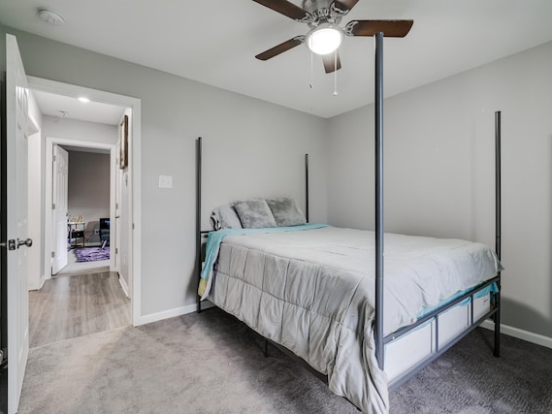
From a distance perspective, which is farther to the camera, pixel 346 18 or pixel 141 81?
pixel 141 81

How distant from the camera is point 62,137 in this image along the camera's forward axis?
413cm

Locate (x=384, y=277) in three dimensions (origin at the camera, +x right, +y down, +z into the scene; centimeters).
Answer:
(51, 33, 132)

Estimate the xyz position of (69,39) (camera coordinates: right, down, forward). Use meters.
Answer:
(-1.64, -1.34, 2.24)

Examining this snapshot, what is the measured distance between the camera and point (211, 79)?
296 centimetres

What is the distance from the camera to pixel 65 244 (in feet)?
16.3

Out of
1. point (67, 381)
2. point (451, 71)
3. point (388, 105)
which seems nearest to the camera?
point (67, 381)

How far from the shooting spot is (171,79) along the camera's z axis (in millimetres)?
2836

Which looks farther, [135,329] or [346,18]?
[135,329]

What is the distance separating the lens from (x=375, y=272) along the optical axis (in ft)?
3.86

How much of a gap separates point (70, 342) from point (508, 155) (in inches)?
159

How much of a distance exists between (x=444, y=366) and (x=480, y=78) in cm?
252

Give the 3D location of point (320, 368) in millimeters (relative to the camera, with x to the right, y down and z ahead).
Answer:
(219, 795, 1388)

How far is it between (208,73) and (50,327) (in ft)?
9.24

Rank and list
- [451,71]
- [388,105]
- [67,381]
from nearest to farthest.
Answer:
[67,381], [451,71], [388,105]

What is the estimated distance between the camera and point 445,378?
71.9 inches

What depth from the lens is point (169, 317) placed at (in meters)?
2.80

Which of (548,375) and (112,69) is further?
(112,69)

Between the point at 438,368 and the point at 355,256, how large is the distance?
1046 mm

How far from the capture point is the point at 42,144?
13.0 ft

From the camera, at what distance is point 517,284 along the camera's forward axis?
245 centimetres

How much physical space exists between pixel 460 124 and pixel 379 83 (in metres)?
2.17

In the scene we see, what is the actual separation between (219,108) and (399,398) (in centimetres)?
301
